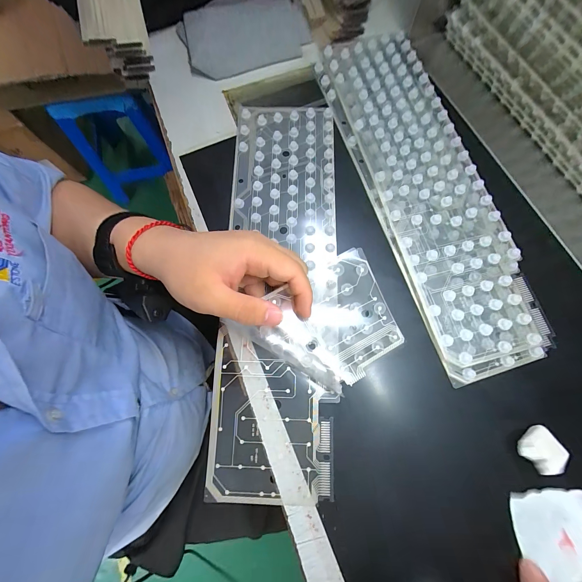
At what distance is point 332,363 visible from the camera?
0.220 m

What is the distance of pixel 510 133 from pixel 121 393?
520 mm

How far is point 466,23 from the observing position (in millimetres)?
328

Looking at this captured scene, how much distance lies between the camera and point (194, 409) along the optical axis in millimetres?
360

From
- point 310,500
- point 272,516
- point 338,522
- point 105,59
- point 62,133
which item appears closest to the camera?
point 310,500

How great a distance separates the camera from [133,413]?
24.0 cm

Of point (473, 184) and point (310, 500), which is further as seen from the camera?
point (473, 184)

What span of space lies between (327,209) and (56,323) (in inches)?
10.00

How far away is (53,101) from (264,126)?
38.08 inches

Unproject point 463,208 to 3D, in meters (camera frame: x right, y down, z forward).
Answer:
(0.182, -0.086, 0.280)

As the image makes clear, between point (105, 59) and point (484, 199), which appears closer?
point (484, 199)

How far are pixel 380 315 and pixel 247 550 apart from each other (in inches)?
52.60

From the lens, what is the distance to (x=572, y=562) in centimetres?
20.0

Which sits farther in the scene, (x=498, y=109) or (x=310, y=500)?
(x=498, y=109)

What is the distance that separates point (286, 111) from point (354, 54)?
4.92 inches

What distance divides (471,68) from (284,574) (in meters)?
1.463

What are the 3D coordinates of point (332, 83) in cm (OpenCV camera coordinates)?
(5.1, -25.7, 32.9)

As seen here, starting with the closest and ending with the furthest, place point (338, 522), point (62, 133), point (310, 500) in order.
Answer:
1. point (310, 500)
2. point (338, 522)
3. point (62, 133)

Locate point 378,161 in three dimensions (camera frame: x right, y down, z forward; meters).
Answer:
(0.098, -0.145, 0.299)

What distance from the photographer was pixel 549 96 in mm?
279

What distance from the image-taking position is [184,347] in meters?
0.384

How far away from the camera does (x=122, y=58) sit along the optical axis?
0.272 metres

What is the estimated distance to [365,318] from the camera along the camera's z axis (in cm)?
23.5
